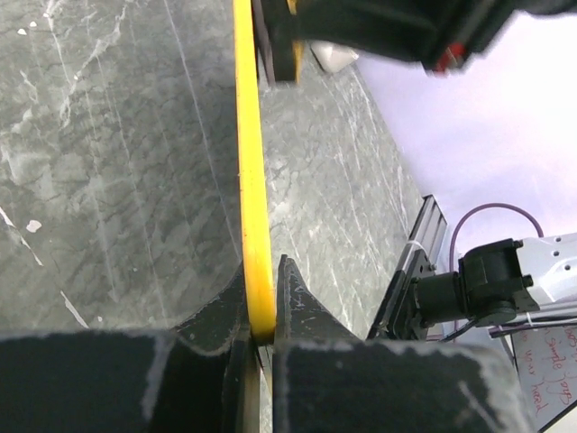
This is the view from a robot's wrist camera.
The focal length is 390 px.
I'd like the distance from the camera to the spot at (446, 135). 69.3 centimeters.
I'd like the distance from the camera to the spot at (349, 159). 52.8 centimeters.
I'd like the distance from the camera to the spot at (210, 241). 29.5 centimeters.
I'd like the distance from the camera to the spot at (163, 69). 31.2 centimeters.
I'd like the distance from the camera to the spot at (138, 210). 25.5 centimeters.
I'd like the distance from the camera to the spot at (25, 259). 19.7 centimeters.
